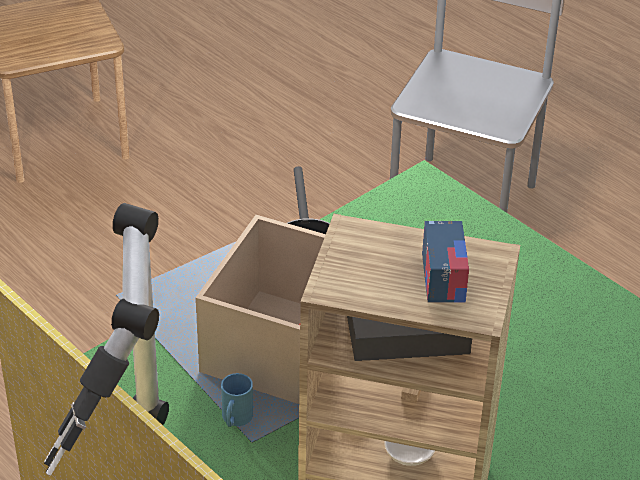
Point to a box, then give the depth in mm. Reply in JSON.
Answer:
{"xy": [445, 261], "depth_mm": 2517}

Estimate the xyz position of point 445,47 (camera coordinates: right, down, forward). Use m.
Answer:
(0.496, -0.761, 5.889)

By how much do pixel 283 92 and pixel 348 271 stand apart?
308.9cm

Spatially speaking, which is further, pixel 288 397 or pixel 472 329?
pixel 288 397

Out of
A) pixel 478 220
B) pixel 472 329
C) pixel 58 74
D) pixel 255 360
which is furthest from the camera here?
pixel 58 74

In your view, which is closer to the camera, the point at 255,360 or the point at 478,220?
the point at 255,360

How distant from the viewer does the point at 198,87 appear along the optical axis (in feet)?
18.528

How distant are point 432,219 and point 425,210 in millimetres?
38

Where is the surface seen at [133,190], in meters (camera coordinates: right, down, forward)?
(-0.646, -0.171, 5.162)

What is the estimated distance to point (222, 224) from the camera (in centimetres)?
503.0

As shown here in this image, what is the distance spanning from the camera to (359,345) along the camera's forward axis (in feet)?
8.607

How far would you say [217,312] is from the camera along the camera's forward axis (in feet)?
10.211

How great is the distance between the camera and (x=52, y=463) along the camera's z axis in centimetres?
255.6

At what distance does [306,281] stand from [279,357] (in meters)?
0.299

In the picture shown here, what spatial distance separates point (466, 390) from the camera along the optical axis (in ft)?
8.525

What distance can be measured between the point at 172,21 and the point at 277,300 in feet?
9.217

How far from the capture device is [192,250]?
4.925 metres

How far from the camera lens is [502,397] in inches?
126.57
